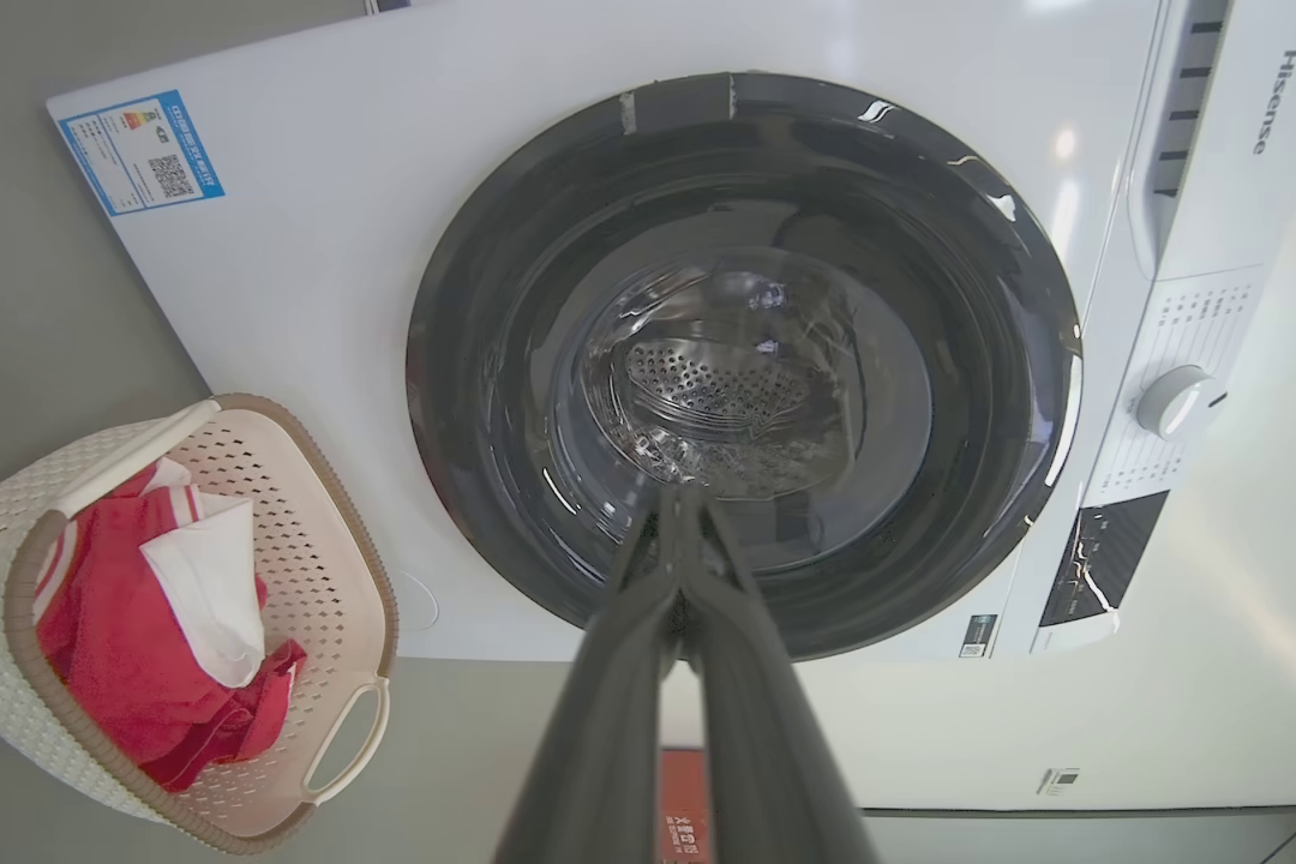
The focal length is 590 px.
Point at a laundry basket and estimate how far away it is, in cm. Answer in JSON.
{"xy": [237, 439], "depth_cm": 40.6}
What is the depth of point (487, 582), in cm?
56.9
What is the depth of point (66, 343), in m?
0.38
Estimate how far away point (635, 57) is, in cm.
30.8
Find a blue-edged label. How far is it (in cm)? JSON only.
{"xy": [136, 142], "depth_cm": 36.2}
